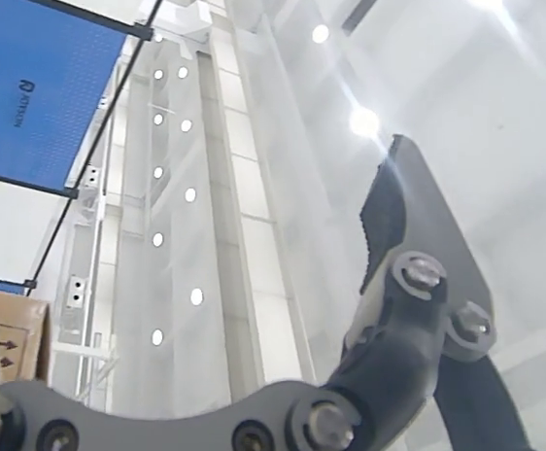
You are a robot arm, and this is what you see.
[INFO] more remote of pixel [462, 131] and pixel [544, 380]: pixel [462, 131]
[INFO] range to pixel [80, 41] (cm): 223
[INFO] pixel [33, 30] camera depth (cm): 212
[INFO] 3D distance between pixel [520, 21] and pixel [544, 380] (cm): 524
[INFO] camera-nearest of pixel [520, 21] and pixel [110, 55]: pixel [110, 55]
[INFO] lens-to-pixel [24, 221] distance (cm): 337
